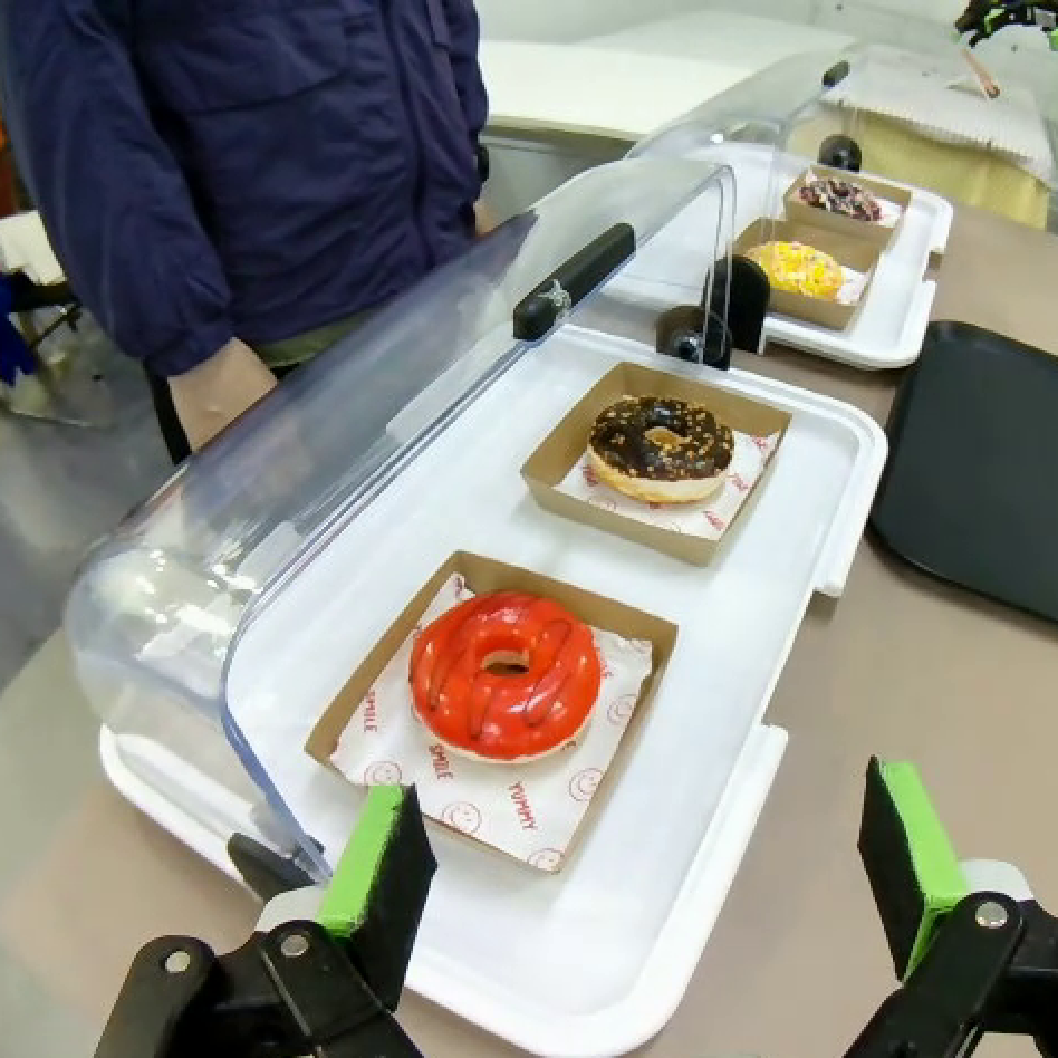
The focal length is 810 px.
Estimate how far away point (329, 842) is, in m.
0.346
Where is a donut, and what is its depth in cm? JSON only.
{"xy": [505, 668], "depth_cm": 38.6}
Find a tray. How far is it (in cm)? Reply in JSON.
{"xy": [1036, 485], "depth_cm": 53.9}
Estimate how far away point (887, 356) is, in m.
0.606
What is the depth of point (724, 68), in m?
1.427
